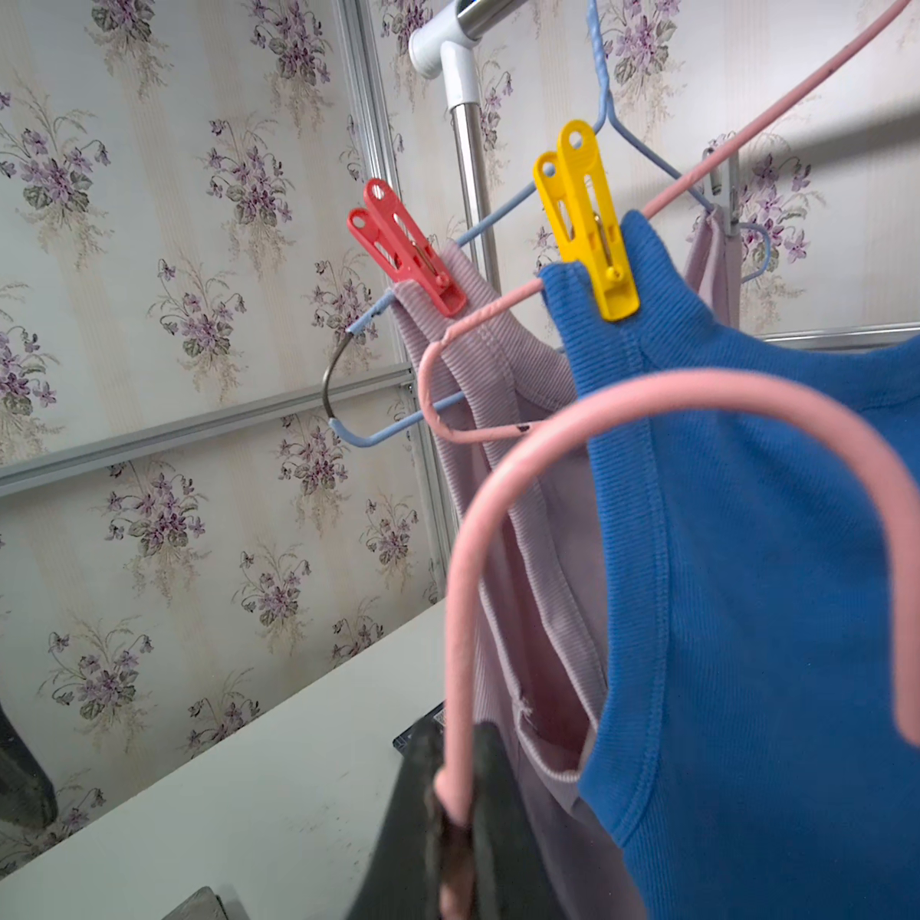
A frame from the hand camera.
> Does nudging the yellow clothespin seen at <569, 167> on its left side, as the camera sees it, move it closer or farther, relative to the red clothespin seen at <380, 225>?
farther
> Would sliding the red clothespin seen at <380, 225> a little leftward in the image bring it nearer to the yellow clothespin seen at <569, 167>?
no
